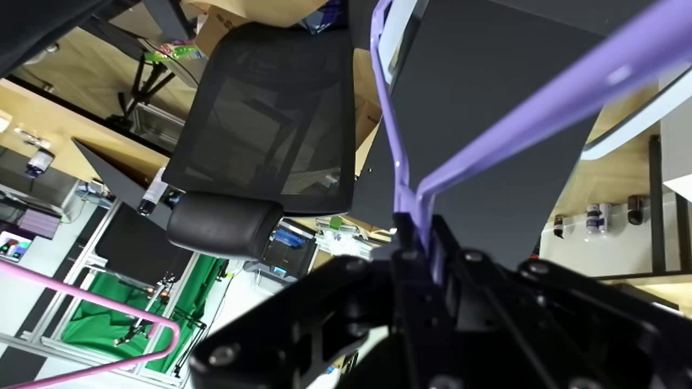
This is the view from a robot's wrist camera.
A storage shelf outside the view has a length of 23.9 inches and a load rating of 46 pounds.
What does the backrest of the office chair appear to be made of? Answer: The backrest appears to be made of black mesh fabric.
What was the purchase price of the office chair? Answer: Cannot be determined from the photo.
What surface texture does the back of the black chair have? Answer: A fine, see-through mesh.
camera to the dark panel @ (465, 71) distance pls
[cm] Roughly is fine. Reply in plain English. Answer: The z-distance from the camera to the dark panel @ (465, 71) is 86cm.
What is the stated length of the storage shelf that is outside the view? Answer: The stated length of the storage shelf is 23.9 inches.
